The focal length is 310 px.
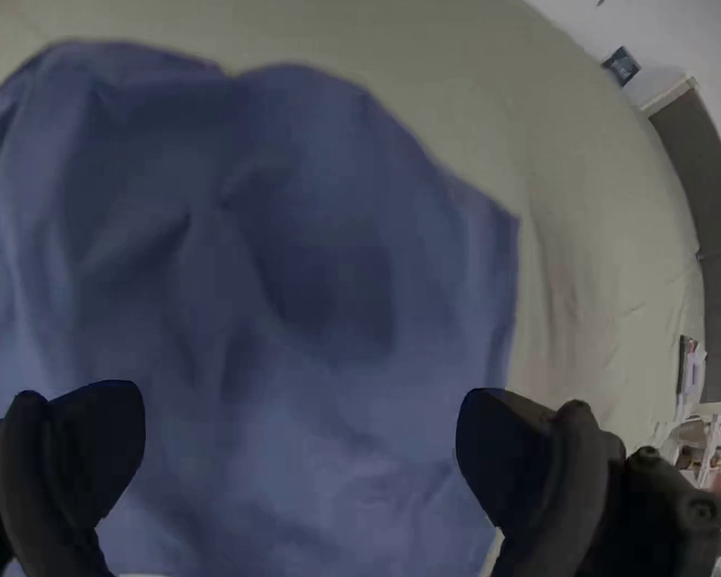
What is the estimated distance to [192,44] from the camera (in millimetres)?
153

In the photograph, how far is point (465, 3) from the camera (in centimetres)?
33.2

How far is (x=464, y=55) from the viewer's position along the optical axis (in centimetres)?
27.8

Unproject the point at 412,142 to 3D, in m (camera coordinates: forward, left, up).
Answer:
(0.213, -0.042, 0.106)

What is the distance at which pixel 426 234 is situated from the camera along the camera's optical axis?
8.24 inches

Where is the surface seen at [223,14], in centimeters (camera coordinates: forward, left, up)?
(16.7, 10.2, 22.1)

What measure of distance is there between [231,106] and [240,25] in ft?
0.31

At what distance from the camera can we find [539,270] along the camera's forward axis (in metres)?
0.26

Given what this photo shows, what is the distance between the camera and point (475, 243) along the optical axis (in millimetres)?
224

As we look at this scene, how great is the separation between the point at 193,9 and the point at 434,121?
0.23 meters

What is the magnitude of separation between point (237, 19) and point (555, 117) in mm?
413

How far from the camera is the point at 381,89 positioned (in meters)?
0.21

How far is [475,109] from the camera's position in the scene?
259 millimetres

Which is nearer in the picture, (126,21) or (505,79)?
(126,21)

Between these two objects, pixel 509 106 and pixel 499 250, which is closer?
pixel 499 250

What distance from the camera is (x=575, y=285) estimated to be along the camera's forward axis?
0.926ft

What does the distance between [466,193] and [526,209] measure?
0.08 meters

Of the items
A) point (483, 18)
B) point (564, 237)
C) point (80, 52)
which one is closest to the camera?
point (80, 52)

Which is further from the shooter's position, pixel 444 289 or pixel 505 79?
pixel 505 79

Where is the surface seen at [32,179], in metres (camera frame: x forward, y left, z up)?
(0.099, 0.183, 0.056)

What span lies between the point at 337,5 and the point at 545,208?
0.29 m

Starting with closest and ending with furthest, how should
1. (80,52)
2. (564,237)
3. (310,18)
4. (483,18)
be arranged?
(80,52)
(310,18)
(564,237)
(483,18)

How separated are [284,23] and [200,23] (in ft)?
0.23
